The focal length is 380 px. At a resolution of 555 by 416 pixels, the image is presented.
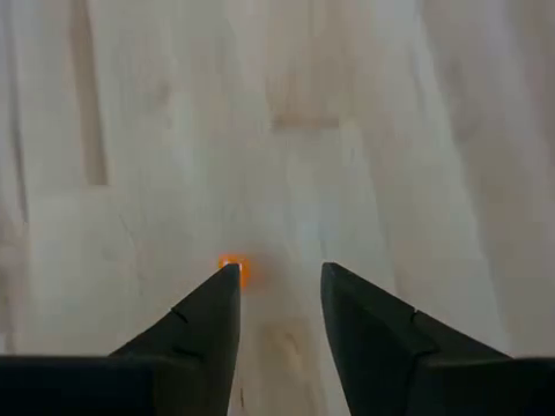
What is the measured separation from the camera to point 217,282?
8.9 centimetres

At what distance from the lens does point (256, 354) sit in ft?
0.579

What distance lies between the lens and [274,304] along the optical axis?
7.11 inches

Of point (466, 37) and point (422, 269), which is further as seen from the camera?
point (466, 37)

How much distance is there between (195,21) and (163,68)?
0.032m

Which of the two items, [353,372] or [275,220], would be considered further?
[275,220]

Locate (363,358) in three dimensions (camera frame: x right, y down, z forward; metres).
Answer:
(0.017, 0.031, 0.078)

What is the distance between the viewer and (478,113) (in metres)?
0.202

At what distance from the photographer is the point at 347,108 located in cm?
19.9

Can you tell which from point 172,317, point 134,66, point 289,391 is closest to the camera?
point 172,317

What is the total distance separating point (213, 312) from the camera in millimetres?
72

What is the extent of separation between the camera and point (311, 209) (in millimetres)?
189

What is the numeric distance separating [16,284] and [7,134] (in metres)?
0.079

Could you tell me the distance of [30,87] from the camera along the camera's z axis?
190 millimetres

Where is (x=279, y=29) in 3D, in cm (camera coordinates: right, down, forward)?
(0.1, -9.7, 20.4)

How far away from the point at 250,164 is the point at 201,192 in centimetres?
2.8

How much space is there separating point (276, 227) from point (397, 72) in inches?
4.12

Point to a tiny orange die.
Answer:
[244,270]
